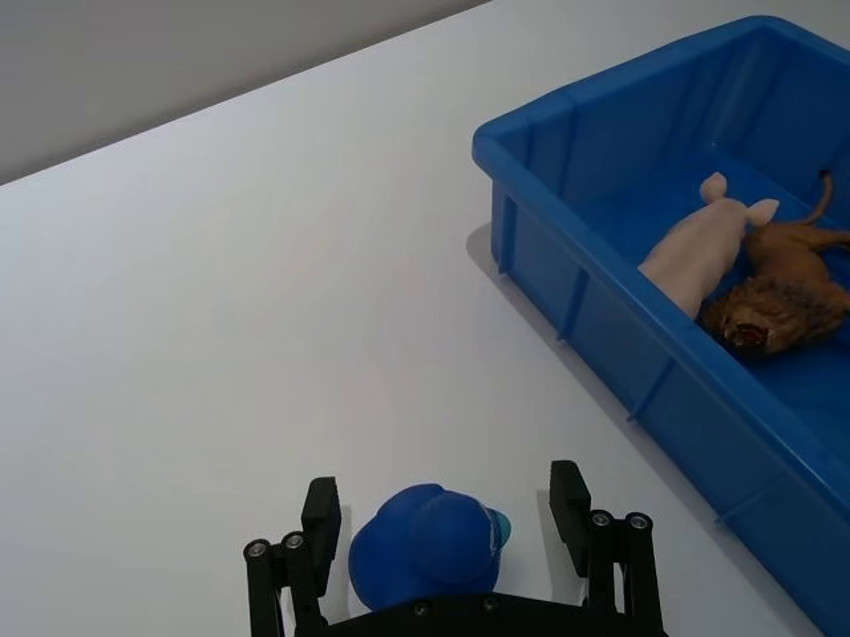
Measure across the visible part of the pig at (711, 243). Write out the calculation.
Physical size: about 2.5 cm
Opposite edges: (682, 221), (733, 259)
Apparent size = sqrt((733 - 682)^2 + (259 - 221)^2) = 64 px
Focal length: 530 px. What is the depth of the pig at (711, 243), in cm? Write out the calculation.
Distance = focal length * physical size / apparent size = 530 * 2.5 / 64 = 20.7 cm
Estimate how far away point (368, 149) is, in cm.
32.0
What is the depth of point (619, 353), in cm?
19.7
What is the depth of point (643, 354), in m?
0.182
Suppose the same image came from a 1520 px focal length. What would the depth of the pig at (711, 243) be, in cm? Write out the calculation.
Distance = focal length * physical size / apparent size = 1520 * 2.5 / 64 = 59.4 cm
